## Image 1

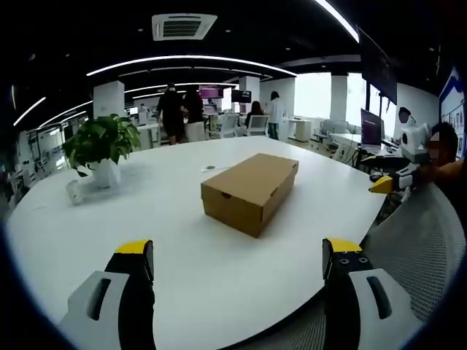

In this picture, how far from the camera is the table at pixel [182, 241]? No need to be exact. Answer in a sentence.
Seen from the camera, the table at pixel [182, 241] lies at a depth of 30 cm.
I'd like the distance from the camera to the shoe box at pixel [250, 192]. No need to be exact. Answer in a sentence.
The distance between the lens and the shoe box at pixel [250, 192] is 32 cm.
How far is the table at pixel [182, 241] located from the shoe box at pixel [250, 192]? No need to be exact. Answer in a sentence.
Between the table at pixel [182, 241] and the shoe box at pixel [250, 192], the distance is 18 cm.
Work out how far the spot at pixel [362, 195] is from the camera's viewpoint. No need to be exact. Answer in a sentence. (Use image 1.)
The range from the camera to the spot at pixel [362, 195] is 44 cm.
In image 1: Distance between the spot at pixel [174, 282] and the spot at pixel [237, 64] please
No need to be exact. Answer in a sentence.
The spot at pixel [174, 282] and the spot at pixel [237, 64] sit about 640 cm from each other.
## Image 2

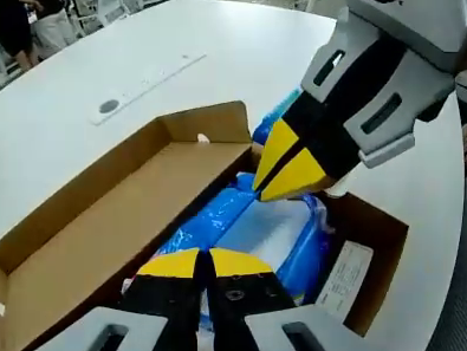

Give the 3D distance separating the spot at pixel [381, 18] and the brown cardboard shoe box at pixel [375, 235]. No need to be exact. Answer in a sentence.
distance from the spot at pixel [381, 18] to the brown cardboard shoe box at pixel [375, 235] is roughly 16 cm
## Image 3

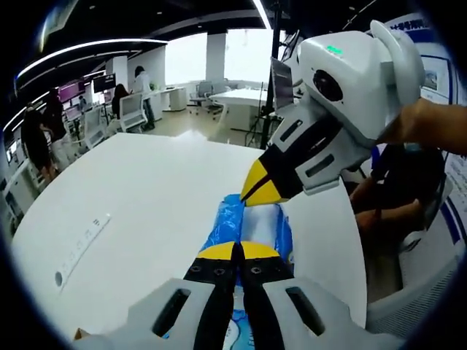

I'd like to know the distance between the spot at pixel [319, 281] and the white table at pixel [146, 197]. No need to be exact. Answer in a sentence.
The straight-line distance between the spot at pixel [319, 281] and the white table at pixel [146, 197] is 42 cm.
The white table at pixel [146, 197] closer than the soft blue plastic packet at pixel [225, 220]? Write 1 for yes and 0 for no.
0
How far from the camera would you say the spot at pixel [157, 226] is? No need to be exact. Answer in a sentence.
The spot at pixel [157, 226] lies at roughly 27 cm from the camera.
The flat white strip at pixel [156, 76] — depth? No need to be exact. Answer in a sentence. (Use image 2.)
From where the picture was taken, the flat white strip at pixel [156, 76] is about 47 cm away.
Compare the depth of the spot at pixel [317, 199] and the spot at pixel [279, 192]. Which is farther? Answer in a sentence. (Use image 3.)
Checking the spot at pixel [317, 199] against the spot at pixel [279, 192], the farther from the camera turns out to be the spot at pixel [317, 199].
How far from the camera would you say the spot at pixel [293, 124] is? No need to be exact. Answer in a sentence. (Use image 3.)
The estimated depth of the spot at pixel [293, 124] from the camera is 13 cm.
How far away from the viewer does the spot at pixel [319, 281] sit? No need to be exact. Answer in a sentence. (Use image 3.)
The camera sees the spot at pixel [319, 281] at a depth of 19 cm.
